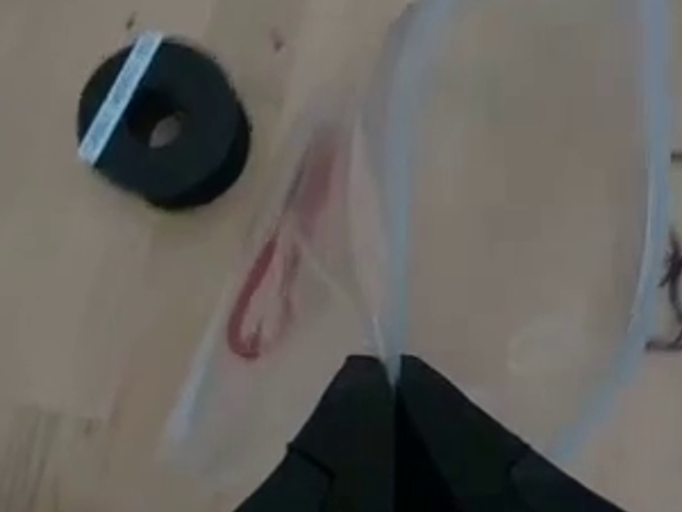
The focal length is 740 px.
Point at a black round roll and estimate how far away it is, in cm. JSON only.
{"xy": [173, 149], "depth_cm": 29.8}
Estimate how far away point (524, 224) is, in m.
0.31
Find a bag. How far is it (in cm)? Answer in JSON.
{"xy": [455, 249], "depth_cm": 31.5}
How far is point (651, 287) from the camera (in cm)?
30.6
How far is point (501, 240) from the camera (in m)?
0.31
